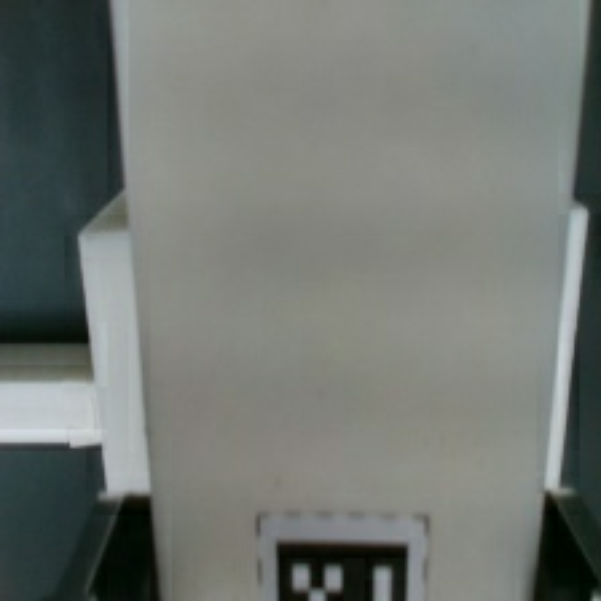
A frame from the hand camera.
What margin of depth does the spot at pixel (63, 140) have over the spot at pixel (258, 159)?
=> 0.166 metres
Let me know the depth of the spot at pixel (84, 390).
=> 0.218 metres
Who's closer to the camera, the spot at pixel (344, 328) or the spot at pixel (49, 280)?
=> The spot at pixel (344, 328)
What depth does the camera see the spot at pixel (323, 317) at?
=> 0.065 metres
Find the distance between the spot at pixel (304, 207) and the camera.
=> 0.062 metres
